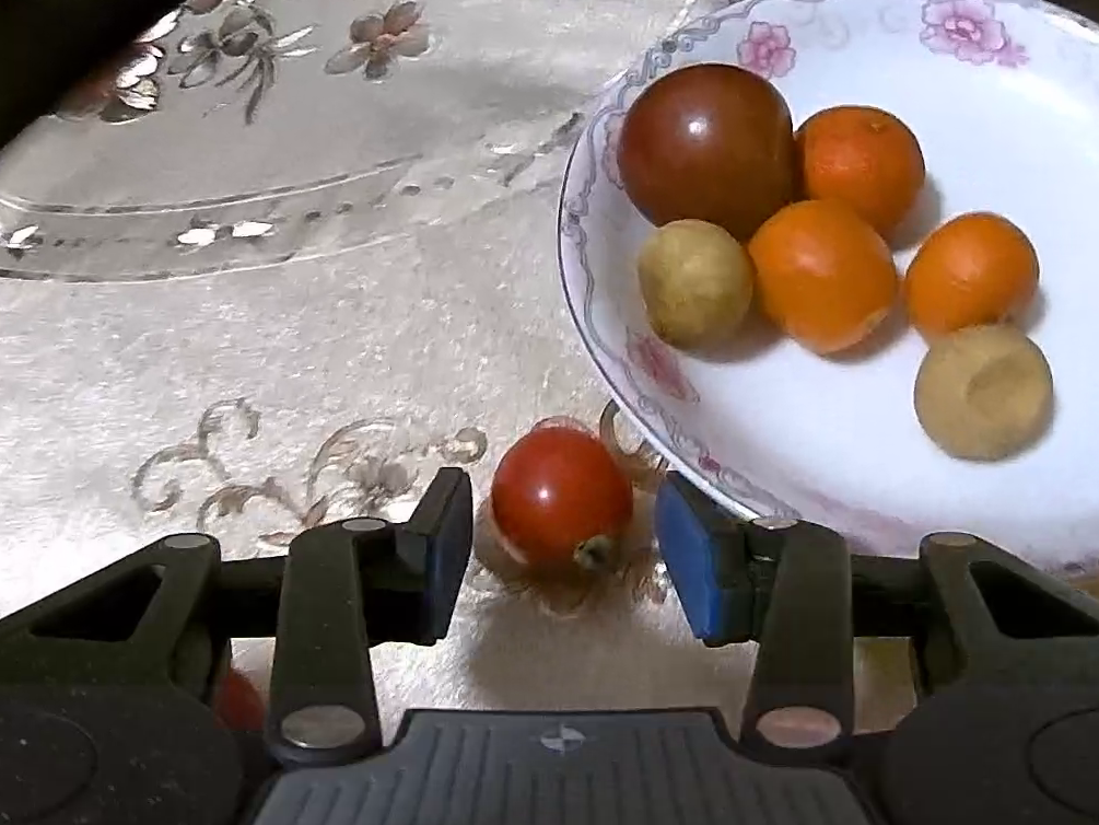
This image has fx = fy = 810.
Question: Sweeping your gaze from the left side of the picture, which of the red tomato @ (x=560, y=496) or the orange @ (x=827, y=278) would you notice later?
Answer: The orange

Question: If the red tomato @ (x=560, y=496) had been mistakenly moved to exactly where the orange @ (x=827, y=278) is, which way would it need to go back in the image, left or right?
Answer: Left

